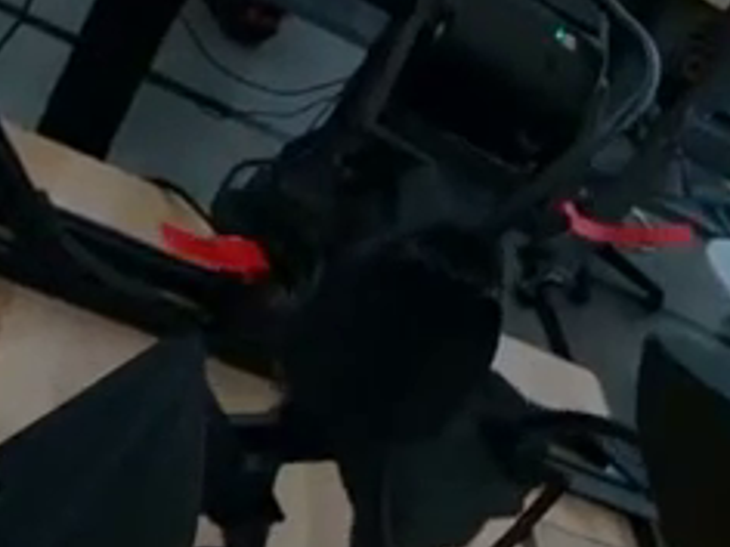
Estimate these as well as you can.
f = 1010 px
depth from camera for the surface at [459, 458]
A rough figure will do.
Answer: 36 cm
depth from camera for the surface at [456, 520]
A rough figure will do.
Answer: 37 cm
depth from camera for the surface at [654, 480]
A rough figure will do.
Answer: 10 cm
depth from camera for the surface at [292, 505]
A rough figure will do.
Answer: 65 cm
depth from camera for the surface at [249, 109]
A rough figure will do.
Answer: 282 cm
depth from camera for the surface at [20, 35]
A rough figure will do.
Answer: 239 cm
